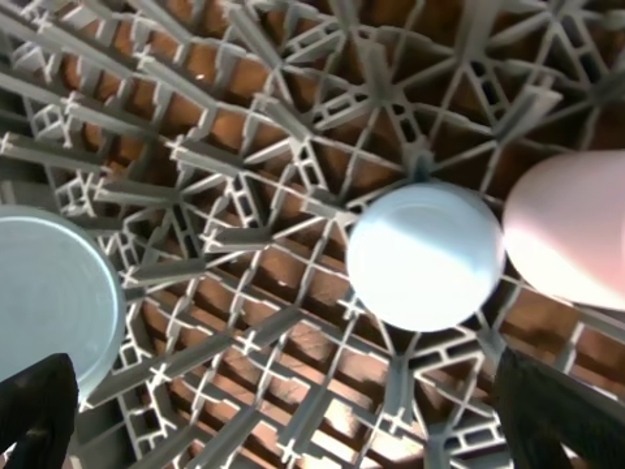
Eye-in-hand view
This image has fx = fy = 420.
Question: Please compare point [440, 448] and point [271, 384] and say which is nearer to the camera.
Answer: Pretty sure it's point [440, 448].

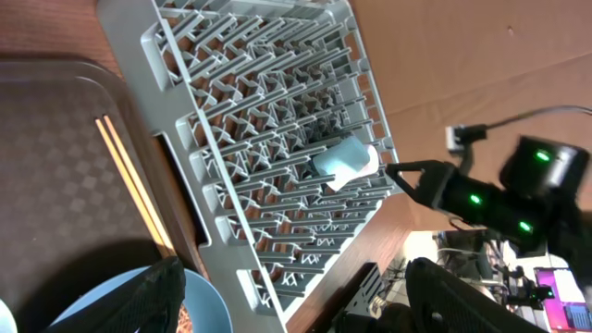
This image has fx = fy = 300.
Question: Please compare point [23, 18] and the small white plug seen at [455, 138] and say which is nearer to the camera.
Answer: Pretty sure it's point [23, 18].

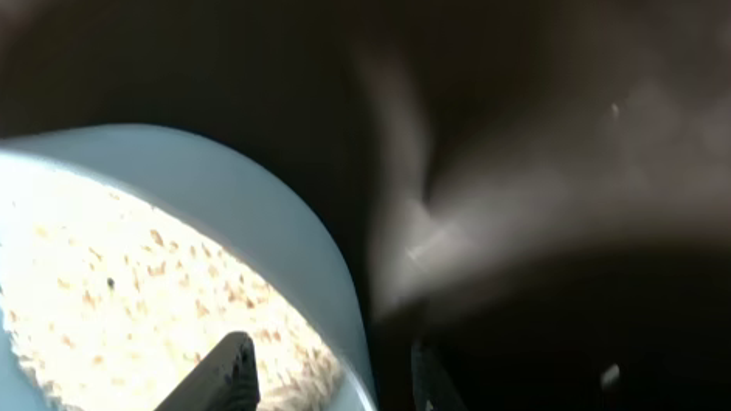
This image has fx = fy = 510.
Question: Please compare the rice seen at [129, 304] and point [224, 354] and say which is nearer to the camera.
Answer: Pretty sure it's point [224, 354].

